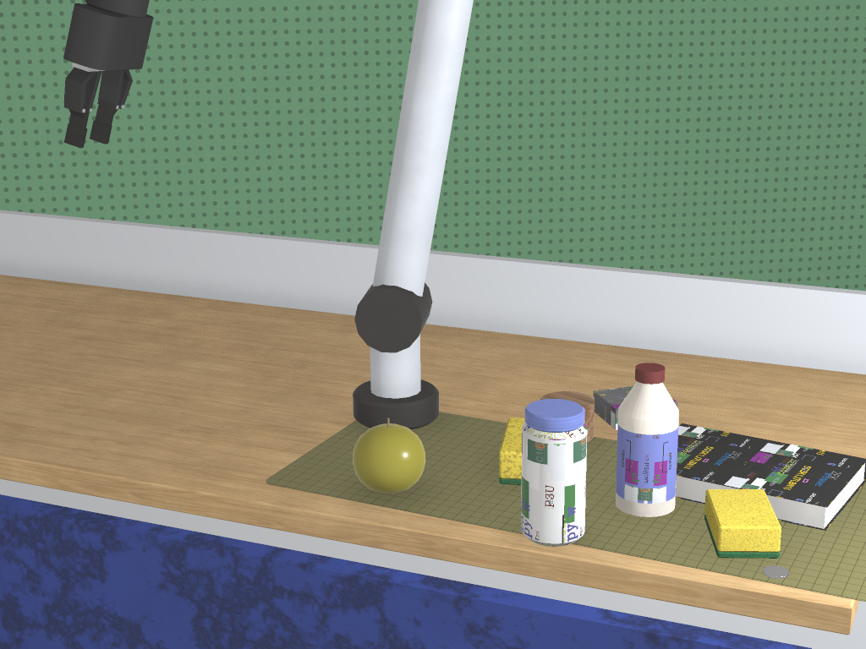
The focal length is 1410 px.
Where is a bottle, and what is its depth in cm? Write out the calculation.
Position in the image: (647, 446)
Edge pixels: (644, 516), (650, 363)
Size in the image = sqrt((650 - 644)^2 + (516 - 363)^2) = 153 px
Actual size: about 16.0 cm
Distance from the camera = focal length * actual size / size in the image = 1410 * 16.0 / 153 = 147.5 cm
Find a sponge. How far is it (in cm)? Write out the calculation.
Position in the image: (742, 524)
Edge pixels: (706, 523), (779, 523)
Size in the image = 779 - 706 = 73 px
Actual size: about 7.5 cm
Distance from the camera = focal length * actual size / size in the image = 1410 * 7.5 / 73 = 144.9 cm
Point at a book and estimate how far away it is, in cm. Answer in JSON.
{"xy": [770, 469], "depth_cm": 150.8}
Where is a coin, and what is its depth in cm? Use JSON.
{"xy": [775, 572], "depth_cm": 133.2}
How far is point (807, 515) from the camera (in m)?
1.430
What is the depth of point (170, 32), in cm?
372.0
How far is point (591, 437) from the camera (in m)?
1.662
